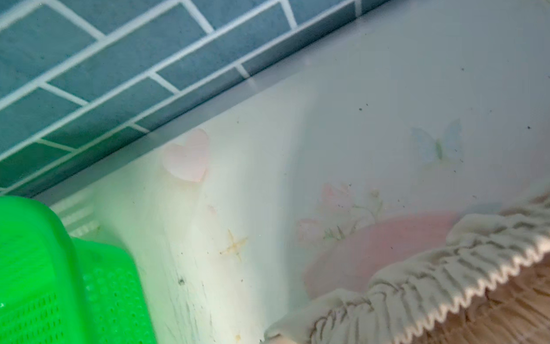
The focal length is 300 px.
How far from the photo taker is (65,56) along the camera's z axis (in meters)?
0.24

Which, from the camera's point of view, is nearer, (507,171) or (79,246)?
(507,171)

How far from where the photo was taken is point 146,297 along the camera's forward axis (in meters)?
0.30

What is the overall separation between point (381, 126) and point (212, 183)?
163 millimetres

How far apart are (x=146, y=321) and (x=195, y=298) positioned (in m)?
0.04

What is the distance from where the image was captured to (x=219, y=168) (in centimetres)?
29.3

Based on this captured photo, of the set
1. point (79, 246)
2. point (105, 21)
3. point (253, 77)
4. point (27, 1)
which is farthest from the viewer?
point (253, 77)

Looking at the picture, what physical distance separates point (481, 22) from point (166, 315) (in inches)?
14.59

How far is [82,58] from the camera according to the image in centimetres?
24.3

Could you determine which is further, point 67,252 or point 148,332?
point 148,332

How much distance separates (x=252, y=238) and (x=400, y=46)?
208 mm

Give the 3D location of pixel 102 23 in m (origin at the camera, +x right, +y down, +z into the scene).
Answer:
(-0.108, -0.089, 0.222)

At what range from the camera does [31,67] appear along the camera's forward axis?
236 millimetres

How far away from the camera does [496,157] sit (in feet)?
0.70

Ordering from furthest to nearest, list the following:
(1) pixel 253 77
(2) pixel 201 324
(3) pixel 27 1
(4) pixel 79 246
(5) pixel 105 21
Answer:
(1) pixel 253 77
(2) pixel 201 324
(4) pixel 79 246
(5) pixel 105 21
(3) pixel 27 1

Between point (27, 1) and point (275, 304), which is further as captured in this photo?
point (275, 304)

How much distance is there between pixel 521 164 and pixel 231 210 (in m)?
0.25

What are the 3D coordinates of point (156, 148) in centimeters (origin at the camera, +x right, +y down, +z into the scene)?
(-11.5, -2.0, 32.5)

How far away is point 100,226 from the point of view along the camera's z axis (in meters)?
0.33

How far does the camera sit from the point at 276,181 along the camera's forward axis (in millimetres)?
274

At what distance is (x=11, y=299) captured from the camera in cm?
33.7

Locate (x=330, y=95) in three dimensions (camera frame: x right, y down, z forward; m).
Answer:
(0.052, -0.064, 0.272)
